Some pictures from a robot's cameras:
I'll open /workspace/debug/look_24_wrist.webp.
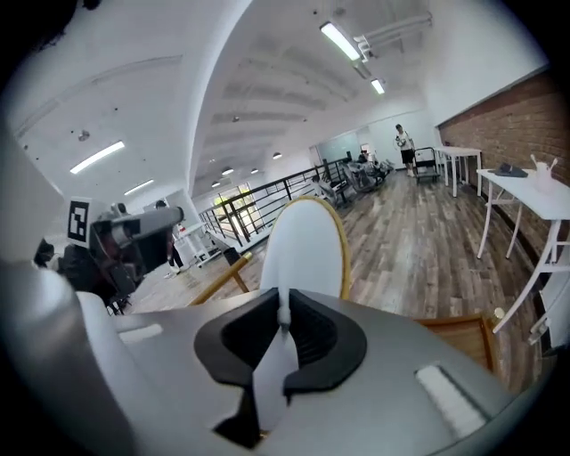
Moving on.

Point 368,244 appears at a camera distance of 1.4 m.
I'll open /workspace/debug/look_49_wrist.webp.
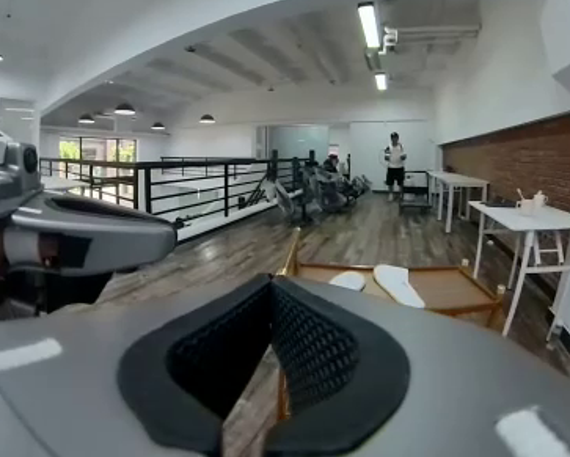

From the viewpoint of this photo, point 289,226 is 3.7 m away.
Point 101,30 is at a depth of 2.0 m.
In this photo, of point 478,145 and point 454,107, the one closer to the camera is point 478,145.
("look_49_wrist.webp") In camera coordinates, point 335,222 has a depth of 3.9 m.
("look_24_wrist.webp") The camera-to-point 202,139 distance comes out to 1.8 m.
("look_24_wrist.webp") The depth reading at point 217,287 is 0.3 m.
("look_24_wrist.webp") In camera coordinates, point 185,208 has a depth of 5.0 m.
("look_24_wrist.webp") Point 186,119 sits 1.8 m from the camera.
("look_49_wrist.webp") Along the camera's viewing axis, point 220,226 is 3.5 m out.
